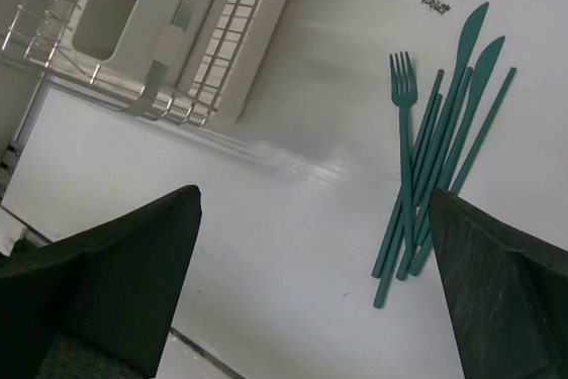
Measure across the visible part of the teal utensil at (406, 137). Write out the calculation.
Actual span ≈ 17.5 cm
Edges: (402, 54), (412, 248)
Span in pixels = √((412 - 402)² + (248 - 54)²) = 194 px
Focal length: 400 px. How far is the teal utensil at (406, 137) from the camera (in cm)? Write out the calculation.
Distance = focal length × actual span / span in pixels = 400 × 17.5 / 194 = 36.1 cm
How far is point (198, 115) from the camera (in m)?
0.377
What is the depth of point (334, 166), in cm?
37.4
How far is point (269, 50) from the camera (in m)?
0.440
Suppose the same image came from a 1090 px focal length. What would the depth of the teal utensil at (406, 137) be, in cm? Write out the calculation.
Distance = focal length × actual span / span in pixels = 1090 × 17.5 / 194 = 98.3 cm
